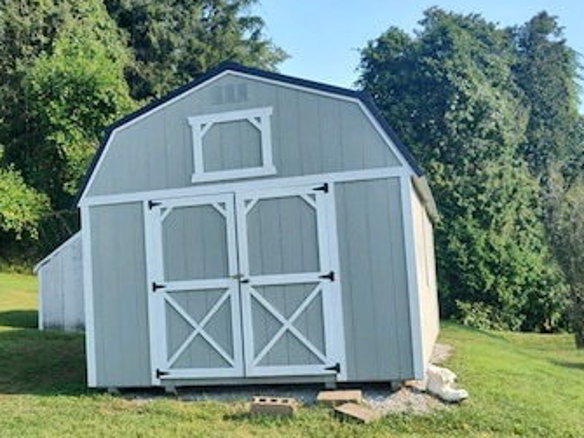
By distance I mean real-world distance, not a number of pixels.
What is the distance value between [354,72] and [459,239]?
8137mm

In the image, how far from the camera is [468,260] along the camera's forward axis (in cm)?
2047

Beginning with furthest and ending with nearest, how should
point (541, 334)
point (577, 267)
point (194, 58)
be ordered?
1. point (194, 58)
2. point (541, 334)
3. point (577, 267)

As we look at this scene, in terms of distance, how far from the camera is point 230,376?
7048 mm

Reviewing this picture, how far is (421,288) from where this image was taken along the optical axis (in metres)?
7.97

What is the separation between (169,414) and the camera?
626 cm

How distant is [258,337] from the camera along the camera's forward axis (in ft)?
23.2

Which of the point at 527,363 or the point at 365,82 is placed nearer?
the point at 527,363

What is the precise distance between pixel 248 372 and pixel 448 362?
366cm

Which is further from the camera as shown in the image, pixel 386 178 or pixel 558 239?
pixel 558 239

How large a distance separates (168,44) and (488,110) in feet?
46.9

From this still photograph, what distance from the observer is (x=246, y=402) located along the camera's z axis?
6.73 m

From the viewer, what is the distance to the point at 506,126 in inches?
890

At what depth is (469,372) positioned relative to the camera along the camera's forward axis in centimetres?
849

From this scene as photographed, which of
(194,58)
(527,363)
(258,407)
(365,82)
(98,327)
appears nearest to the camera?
(258,407)

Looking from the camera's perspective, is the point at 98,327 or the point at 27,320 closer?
the point at 98,327

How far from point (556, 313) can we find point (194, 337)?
57.1ft

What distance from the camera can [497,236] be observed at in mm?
21070

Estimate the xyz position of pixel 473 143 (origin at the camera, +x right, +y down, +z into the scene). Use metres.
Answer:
(5.95, -2.47, 21.73)

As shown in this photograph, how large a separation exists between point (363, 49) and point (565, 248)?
11.5m

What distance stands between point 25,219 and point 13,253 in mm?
1658

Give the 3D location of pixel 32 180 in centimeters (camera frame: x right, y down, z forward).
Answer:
(-970, -143, 2333)

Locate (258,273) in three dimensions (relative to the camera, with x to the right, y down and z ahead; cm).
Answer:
(-38, 60, 712)
